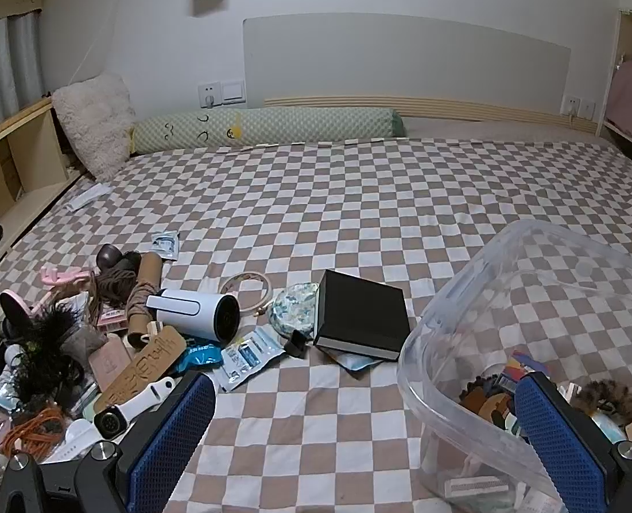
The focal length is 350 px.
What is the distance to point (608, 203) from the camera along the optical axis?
0.694 m

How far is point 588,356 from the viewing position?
370 millimetres

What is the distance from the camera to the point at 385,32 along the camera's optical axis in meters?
0.968

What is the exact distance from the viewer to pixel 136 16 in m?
0.919

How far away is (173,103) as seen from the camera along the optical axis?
1.133 metres

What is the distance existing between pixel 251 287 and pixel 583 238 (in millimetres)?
476

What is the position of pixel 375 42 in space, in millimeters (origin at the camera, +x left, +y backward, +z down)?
(-168, -992, -702)

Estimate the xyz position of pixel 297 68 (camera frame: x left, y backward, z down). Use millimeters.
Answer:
(80, -1061, -622)

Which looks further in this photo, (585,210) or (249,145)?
(249,145)

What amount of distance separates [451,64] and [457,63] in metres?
0.021

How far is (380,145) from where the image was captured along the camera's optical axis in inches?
39.97

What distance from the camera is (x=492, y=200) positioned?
2.404 feet

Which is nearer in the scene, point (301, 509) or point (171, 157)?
point (301, 509)

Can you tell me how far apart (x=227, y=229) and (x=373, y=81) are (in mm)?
739

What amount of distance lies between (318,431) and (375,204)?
0.509 meters

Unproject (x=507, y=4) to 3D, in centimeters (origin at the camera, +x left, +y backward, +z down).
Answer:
(-60.3, -84.3, -87.6)

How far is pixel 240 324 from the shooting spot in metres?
0.512

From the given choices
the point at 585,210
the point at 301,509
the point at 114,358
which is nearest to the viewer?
the point at 301,509

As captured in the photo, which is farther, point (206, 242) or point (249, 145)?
point (249, 145)

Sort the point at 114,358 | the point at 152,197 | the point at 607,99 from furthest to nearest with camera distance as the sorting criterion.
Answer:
1. the point at 607,99
2. the point at 152,197
3. the point at 114,358

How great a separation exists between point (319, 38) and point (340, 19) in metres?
0.094

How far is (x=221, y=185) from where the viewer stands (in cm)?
88.1

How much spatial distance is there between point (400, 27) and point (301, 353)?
3.411 ft
